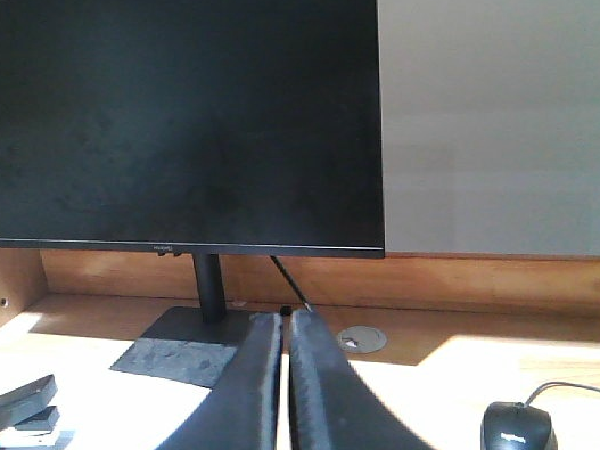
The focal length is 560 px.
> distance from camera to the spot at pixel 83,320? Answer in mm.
Its depth is about 871 mm.
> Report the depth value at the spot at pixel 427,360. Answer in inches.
Estimated at 27.3 in.
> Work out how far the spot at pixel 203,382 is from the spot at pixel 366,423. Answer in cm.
Around 63.3 cm, point to point.
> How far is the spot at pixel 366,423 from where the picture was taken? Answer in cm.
About 7.6 cm from the camera.
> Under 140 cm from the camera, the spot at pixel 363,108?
Yes.
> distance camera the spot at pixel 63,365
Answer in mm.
Maybe 751 mm.
